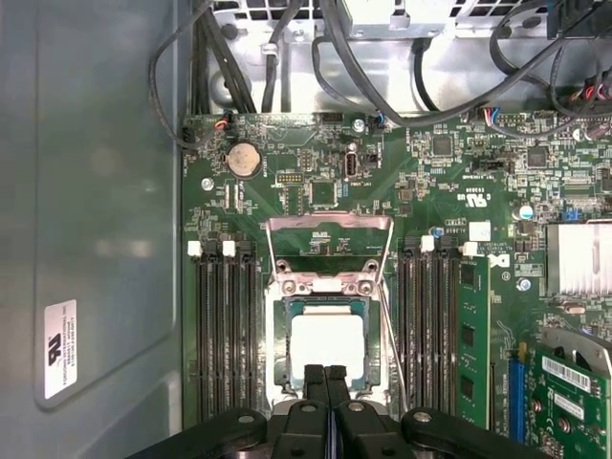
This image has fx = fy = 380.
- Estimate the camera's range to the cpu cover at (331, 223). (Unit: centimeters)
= 23.2
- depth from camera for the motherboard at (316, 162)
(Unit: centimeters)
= 23.6
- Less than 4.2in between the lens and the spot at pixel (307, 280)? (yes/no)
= No
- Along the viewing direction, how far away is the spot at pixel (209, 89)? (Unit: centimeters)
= 25.4
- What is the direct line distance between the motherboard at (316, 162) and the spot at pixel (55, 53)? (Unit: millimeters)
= 146
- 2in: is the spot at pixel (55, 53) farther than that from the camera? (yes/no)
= Yes
